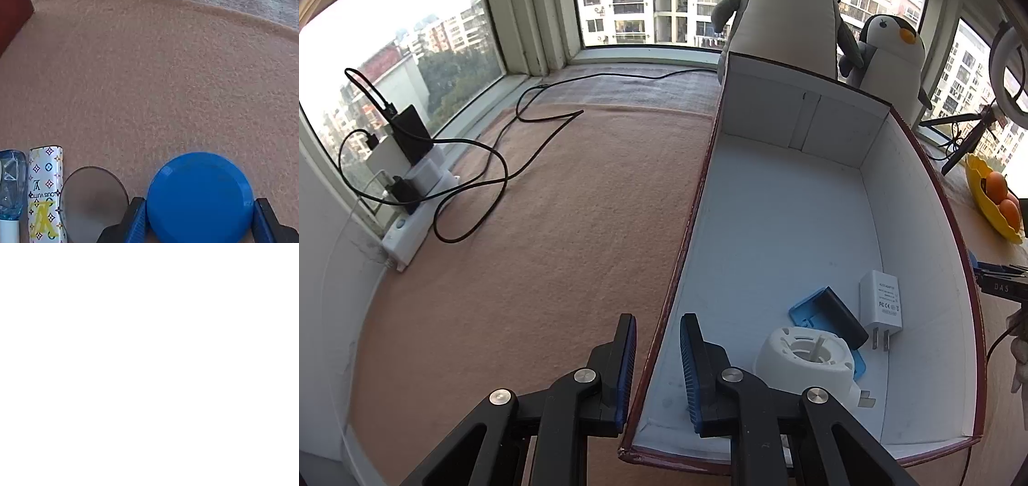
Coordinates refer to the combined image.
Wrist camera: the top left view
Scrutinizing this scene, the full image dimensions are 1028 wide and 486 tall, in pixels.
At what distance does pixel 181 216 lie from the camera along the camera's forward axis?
108mm

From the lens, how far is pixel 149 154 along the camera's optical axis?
137 millimetres

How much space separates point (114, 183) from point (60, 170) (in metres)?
0.03

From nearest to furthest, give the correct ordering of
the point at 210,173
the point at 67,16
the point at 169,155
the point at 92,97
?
the point at 210,173 → the point at 169,155 → the point at 92,97 → the point at 67,16

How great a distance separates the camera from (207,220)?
105mm

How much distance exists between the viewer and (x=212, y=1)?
0.604 ft

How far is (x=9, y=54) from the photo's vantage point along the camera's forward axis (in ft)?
0.61

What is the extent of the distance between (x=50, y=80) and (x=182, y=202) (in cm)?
11.9

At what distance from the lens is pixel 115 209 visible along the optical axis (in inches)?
4.95

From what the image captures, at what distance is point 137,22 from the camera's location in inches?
7.04

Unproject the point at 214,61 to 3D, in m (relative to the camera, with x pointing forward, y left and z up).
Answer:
(0.157, -0.040, 0.038)

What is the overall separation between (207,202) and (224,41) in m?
0.11

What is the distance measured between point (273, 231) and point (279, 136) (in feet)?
0.21

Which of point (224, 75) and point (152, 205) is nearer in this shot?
point (152, 205)

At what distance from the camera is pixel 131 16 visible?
183 millimetres

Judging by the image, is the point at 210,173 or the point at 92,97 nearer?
the point at 210,173

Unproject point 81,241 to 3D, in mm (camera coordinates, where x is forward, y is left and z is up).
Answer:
(121, 37, -60)
